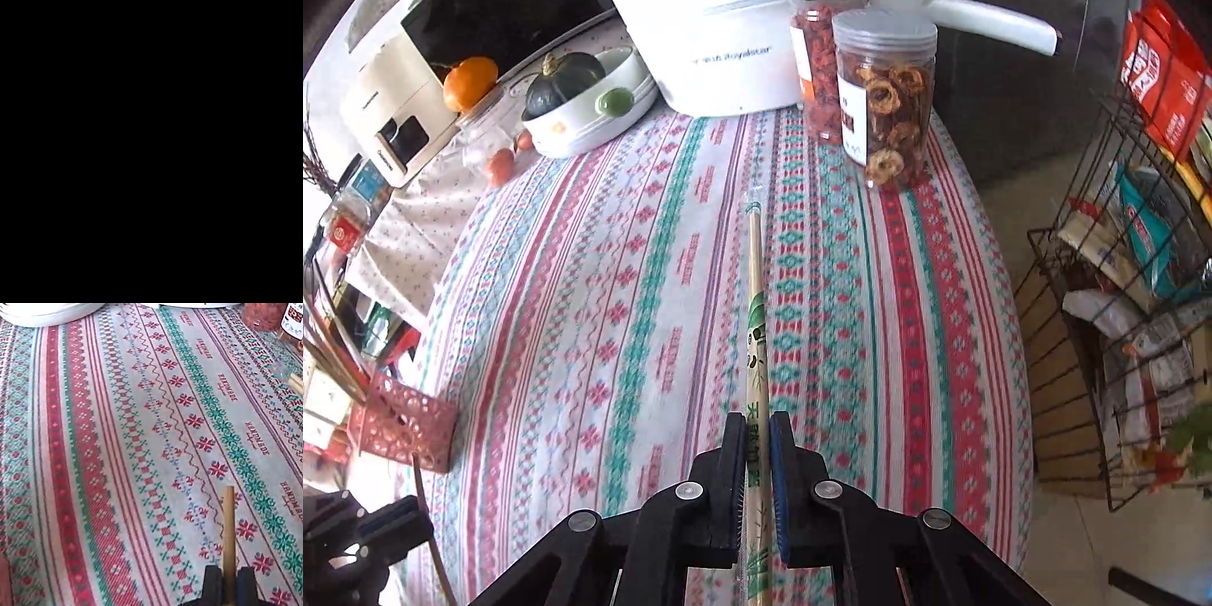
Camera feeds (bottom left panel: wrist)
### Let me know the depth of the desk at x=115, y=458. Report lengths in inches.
About 10.5 in

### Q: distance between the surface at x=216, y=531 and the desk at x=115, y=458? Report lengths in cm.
About 10.1 cm

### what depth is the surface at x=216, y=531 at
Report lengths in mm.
About 226 mm

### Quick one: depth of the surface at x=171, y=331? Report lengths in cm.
About 38.7 cm

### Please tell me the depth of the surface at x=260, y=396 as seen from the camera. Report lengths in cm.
About 32.1 cm

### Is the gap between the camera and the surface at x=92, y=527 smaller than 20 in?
Yep

